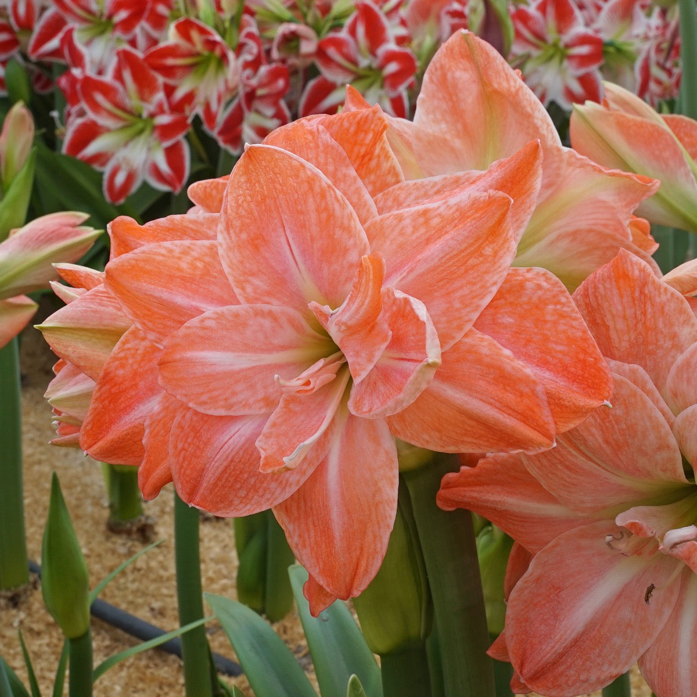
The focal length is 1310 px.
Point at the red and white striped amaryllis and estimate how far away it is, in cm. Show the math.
Location: (129, 129)
Edges: (116, 51), (157, 188)
Size in pixels = √((157 − 116)² + (188 − 51)²) = 143 px
Physical size ≈ 14.0 cm
Distance = focal length × physical size ÷ size in pixels = 1310 × 14.0 ÷ 143 = 128.3 cm
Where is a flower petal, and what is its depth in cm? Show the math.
Location: (478, 404)
Edges: (387, 418), (545, 397)
Size in pixels = √((545 − 387)² + (418 − 397)²) = 159 px
Physical size ≈ 5.5 cm
Distance = focal length × physical size ÷ size in pixels = 1310 × 5.5 ÷ 159 = 45.3 cm
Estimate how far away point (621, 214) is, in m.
0.51
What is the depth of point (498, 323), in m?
0.46
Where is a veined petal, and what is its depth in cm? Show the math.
Location: (345, 508)
Edges: (316, 614), (367, 420)
Size in pixels = √((367 − 316)² + (614 − 420)²) = 201 px
Physical size ≈ 7.1 cm
Distance = focal length × physical size ÷ size in pixels = 1310 × 7.1 ÷ 201 = 46.3 cm
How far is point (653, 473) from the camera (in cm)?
48.6
